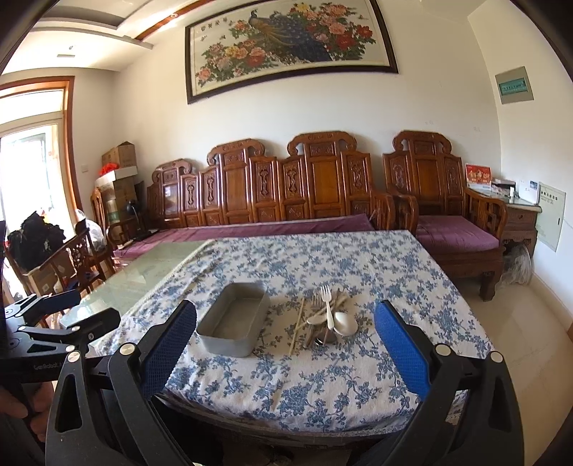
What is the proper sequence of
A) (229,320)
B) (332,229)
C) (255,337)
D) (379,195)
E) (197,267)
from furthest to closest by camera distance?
(332,229) → (379,195) → (197,267) → (229,320) → (255,337)

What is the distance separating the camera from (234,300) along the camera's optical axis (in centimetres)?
59.0

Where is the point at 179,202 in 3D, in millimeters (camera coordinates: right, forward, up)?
(-987, 1872, 366)

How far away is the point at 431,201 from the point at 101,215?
9.423ft

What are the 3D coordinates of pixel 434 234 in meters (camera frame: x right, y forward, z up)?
(0.824, 1.014, 0.043)

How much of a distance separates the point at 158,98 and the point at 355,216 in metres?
2.19

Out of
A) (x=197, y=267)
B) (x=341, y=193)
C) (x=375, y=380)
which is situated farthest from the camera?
(x=341, y=193)

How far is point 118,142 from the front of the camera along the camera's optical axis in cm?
186.6

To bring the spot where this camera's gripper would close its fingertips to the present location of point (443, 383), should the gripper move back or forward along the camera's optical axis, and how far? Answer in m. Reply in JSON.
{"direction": "back", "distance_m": 0.080}

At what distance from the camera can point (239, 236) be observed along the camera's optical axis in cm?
146.5

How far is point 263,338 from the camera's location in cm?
45.2

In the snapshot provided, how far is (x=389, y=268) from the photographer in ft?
2.13

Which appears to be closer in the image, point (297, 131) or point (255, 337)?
point (255, 337)

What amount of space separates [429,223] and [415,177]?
16.22 inches

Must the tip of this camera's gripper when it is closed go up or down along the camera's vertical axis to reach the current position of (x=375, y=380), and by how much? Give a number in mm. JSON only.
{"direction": "down", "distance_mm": 206}

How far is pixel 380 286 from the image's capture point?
0.57 m

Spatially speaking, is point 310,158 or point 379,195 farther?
point 310,158

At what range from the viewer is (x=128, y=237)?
1.68m

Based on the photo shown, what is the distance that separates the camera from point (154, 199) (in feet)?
6.34

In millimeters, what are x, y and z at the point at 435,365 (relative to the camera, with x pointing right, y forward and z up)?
(58, 61, -48)

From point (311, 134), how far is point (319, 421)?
165.3 cm

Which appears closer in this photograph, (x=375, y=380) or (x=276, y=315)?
(x=375, y=380)

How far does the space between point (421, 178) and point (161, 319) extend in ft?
5.77

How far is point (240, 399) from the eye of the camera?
30.6cm

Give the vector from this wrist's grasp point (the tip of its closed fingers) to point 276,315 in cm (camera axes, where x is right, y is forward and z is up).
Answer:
(-2.4, 39.6, -14.4)

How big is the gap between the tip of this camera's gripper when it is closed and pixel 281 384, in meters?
0.30

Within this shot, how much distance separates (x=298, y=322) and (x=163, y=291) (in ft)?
1.61
